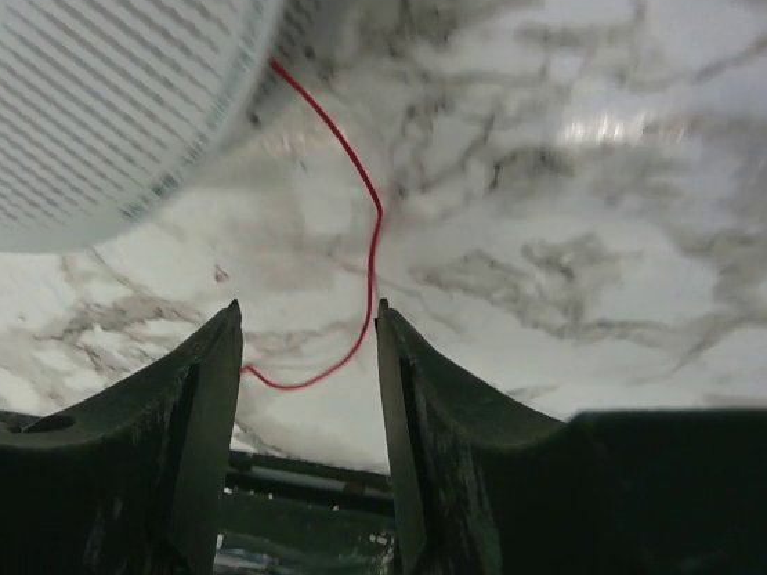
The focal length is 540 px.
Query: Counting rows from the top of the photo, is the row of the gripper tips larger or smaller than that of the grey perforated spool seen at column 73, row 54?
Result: larger
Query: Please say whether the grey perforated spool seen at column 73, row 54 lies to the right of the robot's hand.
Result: no
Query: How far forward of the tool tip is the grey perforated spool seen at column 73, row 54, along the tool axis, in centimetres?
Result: 3.2
